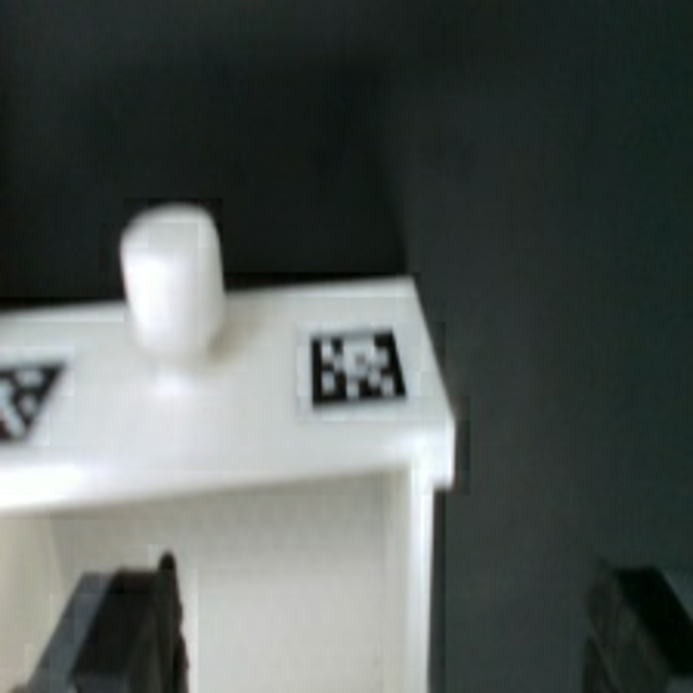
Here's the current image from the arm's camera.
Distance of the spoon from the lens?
Not visible.
Can the camera see the short rounded peg right now? True or false?
True.
